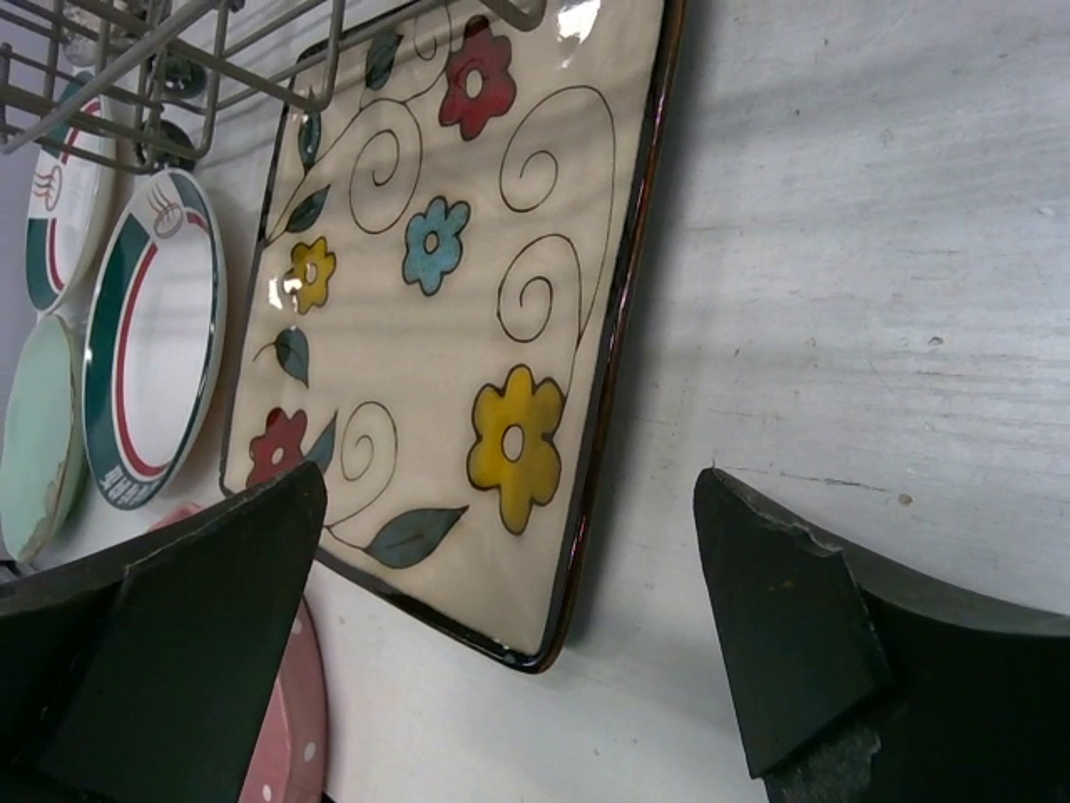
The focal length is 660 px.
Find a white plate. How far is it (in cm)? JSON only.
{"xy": [157, 318], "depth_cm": 41.4}
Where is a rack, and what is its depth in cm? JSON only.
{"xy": [154, 138], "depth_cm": 34.2}
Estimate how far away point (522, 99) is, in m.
0.214
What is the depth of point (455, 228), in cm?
23.1
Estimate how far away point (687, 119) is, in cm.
18.5
